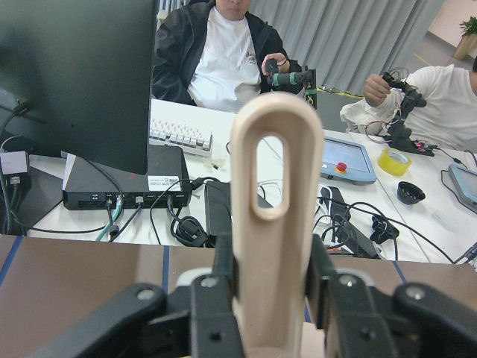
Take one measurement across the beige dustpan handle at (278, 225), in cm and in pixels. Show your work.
Actual size ≈ 3.0 cm
Endpoints: (233, 225), (311, 225)
Apparent size = 311 - 233 = 78 px
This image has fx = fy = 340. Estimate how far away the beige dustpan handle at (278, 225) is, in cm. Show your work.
Depth = focal length * actual size / apparent size = 340 * 3.0 / 78 = 13.1 cm
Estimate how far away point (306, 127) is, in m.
0.118
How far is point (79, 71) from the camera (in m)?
0.537
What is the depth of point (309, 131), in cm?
11.8
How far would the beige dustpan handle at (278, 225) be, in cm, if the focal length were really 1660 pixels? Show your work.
Depth = focal length * actual size / apparent size = 1660 * 3.0 / 78 = 63.8 cm
